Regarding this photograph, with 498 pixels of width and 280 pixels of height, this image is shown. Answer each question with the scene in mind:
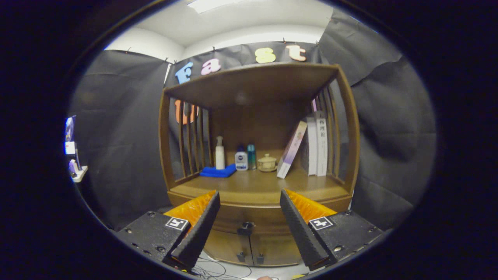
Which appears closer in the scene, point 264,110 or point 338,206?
point 338,206

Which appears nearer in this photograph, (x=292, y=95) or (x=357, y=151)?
(x=357, y=151)

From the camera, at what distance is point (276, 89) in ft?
1.37

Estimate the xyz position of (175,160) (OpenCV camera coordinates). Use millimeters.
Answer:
(-755, 204, 1045)

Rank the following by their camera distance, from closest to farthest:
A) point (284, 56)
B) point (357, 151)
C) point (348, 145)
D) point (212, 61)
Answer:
point (357, 151) < point (348, 145) < point (284, 56) < point (212, 61)

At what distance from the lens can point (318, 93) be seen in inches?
16.35

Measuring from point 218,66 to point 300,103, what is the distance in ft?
3.08

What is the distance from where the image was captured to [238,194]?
1.085ft

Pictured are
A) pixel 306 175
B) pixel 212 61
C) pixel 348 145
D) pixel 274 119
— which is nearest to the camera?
pixel 348 145

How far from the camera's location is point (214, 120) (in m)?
0.66

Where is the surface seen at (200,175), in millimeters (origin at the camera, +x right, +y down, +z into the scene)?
(-231, 172, 505)

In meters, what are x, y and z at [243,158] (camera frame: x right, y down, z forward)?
(-0.042, 0.093, 0.593)

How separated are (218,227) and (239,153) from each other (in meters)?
0.40

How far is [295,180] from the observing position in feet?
1.33

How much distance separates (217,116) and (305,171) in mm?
535

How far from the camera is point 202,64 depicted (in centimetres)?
100.6

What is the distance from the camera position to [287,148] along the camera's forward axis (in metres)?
0.51

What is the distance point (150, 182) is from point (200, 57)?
1.59 meters

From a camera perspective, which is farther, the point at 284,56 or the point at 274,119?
the point at 284,56

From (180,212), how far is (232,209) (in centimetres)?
22.1

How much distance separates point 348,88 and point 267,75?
0.729 feet

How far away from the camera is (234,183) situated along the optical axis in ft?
1.39

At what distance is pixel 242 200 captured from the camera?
0.958ft
